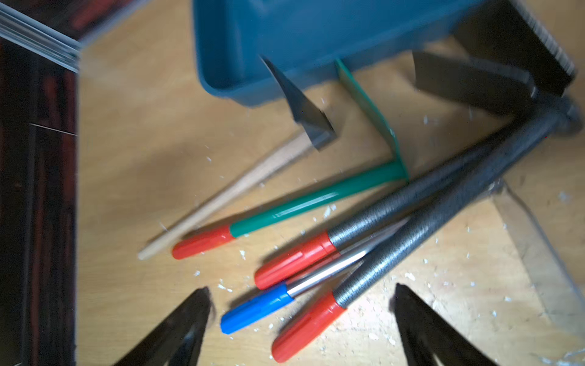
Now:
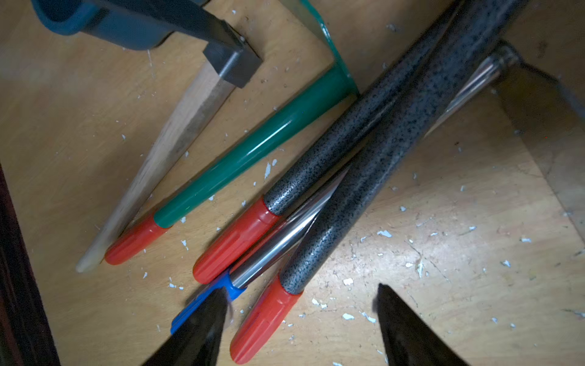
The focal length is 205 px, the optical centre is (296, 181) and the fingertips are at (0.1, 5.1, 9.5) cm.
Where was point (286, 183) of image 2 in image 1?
[347, 225]
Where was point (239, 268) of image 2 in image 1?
[295, 281]
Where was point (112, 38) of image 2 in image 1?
[235, 98]
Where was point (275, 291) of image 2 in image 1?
[328, 303]
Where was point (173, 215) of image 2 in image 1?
[245, 229]
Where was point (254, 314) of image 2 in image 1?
[305, 319]
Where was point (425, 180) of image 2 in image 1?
[443, 245]
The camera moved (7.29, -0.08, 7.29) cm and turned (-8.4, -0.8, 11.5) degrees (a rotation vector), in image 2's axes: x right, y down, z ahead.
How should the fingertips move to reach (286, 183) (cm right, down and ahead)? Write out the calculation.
Same point in image 1: (347, 225)
Lens distortion: small
Corrected for the turn = (347, 225) rotated by (8.4, 0.8, -11.5) degrees = (354, 184)
Shift in x = 354 − 286 = 68 px
Pixels from centre = 354 − 296 = 58 px
Depth = (focal length × move right − pixels from centre × move ahead) / shift = (205 × 7.29 − 58 × 7.29) / 68 = (1494.45 − 422.82) / 68 = 1071.63 / 68 = 15.8 cm
Right of the camera = (x − centre x) × depth / focal length = (286 − 296) × 15.8 / 205 = -0.8 cm
Down from the camera = (y − centre y) × depth / focal length = (183 − 181) × 15.8 / 205 = 0.2 cm
Offset = (right, down, depth) − fingertips = (-0.8, 0.2, 15.8) − (0.1, 5.1, 9.5) = (-0.9, -4.9, 6.3) cm
Between the fingers? no
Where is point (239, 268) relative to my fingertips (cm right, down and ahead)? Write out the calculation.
Same point in image 1: (295, 281)
Lens distortion: small
Corrected for the turn = (295, 281) rotated by (8.4, 0.8, -11.5) degrees = (314, 244)
Shift in x = 314 − 239 = 75 px
Pixels from centre = 314 − 296 = 18 px
Depth = (focal length × move right − pixels from centre × move ahead) / shift = (205 × 7.29 − 18 × 7.29) / 75 = (1494.45 − 131.22) / 75 = 1363.23 / 75 = 18.2 cm
Right of the camera ≈ -5.0 cm
Down from the camera ≈ 7.2 cm
Offset = (right, down, depth) − fingertips = (-5.0, 7.2, 18.2) − (0.1, 5.1, 9.5) = (-5.1, 2.1, 8.7) cm
Between the fingers? no
